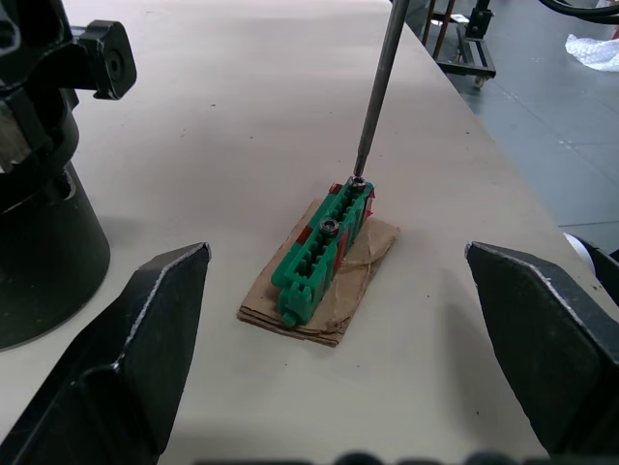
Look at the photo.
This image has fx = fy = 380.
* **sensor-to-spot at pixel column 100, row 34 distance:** 69 mm
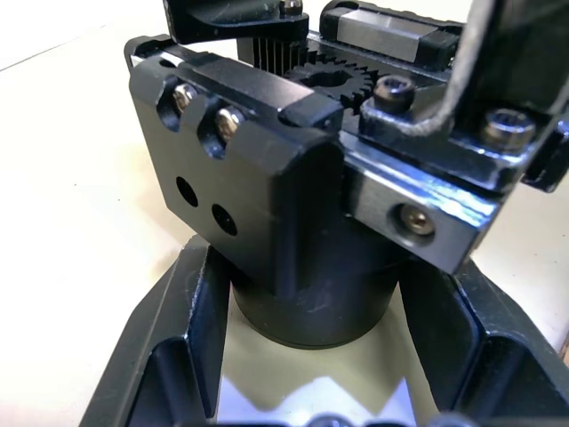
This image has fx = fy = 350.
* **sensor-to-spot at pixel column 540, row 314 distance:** 97 mm
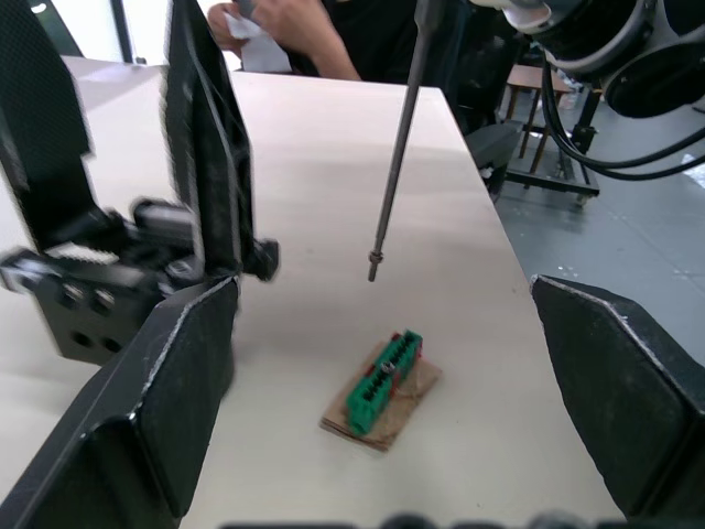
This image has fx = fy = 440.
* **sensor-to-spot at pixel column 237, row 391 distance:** 177 mm
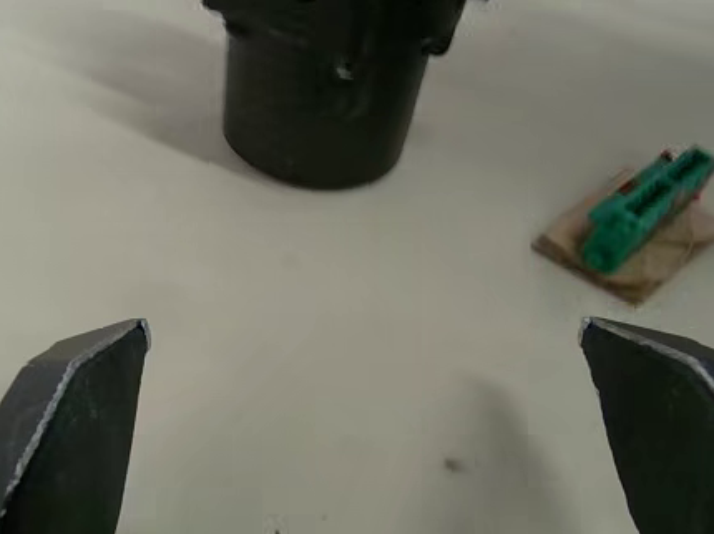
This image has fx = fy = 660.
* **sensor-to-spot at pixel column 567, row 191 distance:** 181 mm
